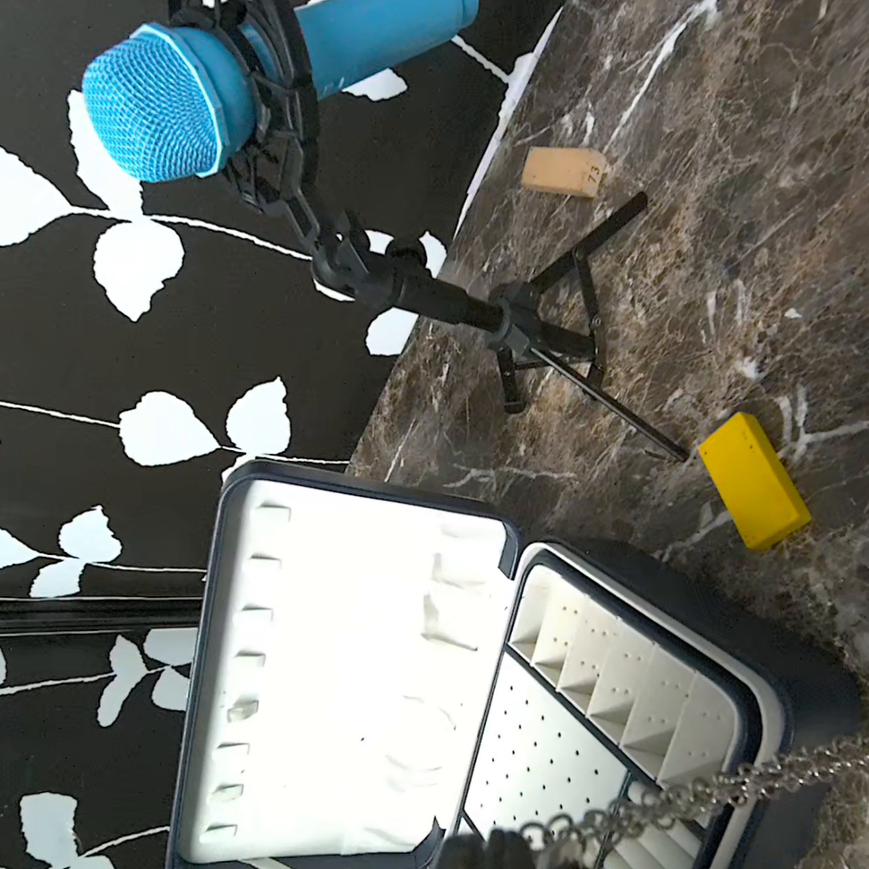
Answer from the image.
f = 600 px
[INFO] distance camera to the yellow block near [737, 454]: 301 millimeters
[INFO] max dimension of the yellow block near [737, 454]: 61 millimeters
